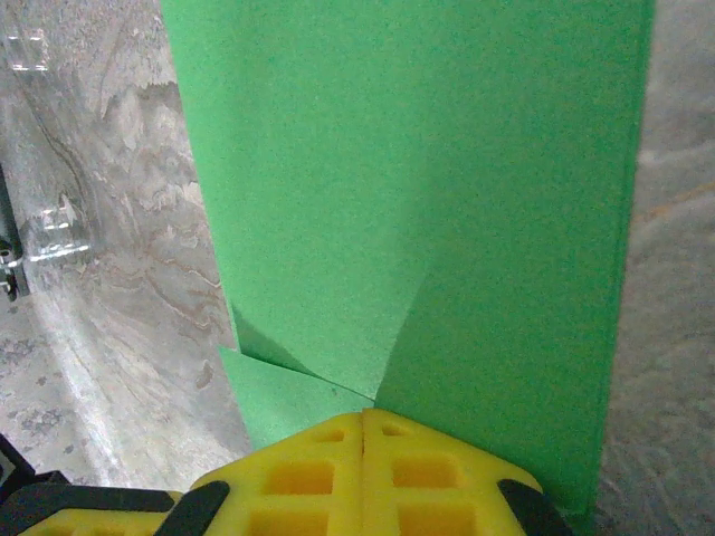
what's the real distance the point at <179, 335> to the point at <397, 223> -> Looks like 0.128 metres.
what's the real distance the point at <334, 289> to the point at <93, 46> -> Looks like 0.128 metres.
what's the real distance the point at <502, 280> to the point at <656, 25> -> Looks like 0.033 metres.
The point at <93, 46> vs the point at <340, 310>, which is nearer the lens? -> The point at <340, 310> is the nearer one.
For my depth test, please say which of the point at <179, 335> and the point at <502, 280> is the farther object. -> The point at <179, 335> is the more distant one.
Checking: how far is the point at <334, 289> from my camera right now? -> 0.089 metres or so.
